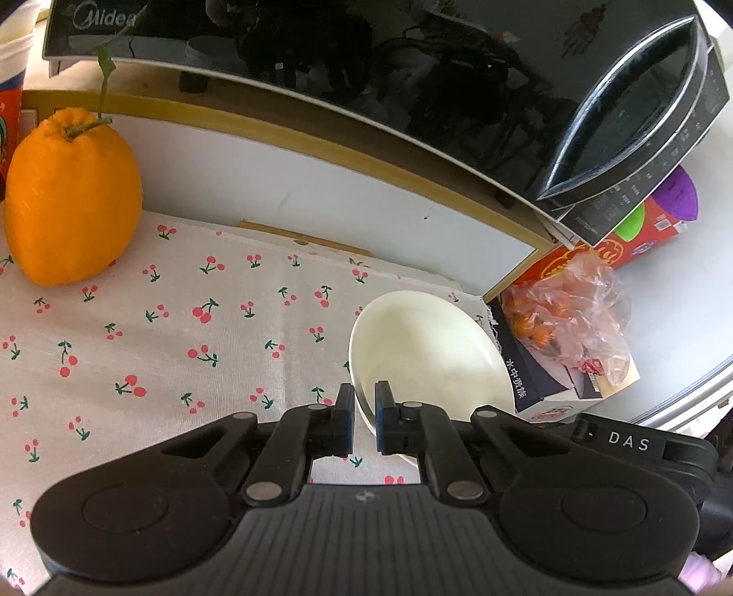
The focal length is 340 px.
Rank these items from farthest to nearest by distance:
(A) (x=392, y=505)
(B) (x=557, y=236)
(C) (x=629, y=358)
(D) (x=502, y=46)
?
(C) (x=629, y=358)
(B) (x=557, y=236)
(D) (x=502, y=46)
(A) (x=392, y=505)

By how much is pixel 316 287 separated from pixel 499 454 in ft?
0.612

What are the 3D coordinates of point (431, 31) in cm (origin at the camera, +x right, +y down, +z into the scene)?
(3.3, -13.4, 12.0)

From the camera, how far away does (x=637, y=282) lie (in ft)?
1.659

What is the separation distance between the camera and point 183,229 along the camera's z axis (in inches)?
8.05

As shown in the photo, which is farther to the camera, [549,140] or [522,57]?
[549,140]

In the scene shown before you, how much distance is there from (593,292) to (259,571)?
551 millimetres

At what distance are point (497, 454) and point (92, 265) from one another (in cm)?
19.6

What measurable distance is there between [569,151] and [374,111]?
0.141m

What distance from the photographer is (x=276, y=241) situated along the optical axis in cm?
24.5

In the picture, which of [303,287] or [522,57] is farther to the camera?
[303,287]

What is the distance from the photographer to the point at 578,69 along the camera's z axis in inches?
5.36

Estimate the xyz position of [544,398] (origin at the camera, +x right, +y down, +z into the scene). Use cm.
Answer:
(26.0, 12.4, 43.0)

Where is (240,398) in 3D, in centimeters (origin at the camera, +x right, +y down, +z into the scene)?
(-6.5, 4.6, 16.9)

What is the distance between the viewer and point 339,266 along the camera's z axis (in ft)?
0.855

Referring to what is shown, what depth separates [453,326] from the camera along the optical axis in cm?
20.9

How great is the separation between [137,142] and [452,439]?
242mm

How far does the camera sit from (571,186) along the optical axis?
189 mm

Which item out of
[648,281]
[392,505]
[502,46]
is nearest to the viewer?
[392,505]

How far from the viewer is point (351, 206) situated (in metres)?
0.254

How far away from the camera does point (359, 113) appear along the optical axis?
0.153m

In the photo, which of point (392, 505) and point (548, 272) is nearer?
point (392, 505)

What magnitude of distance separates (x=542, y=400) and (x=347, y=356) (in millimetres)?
351
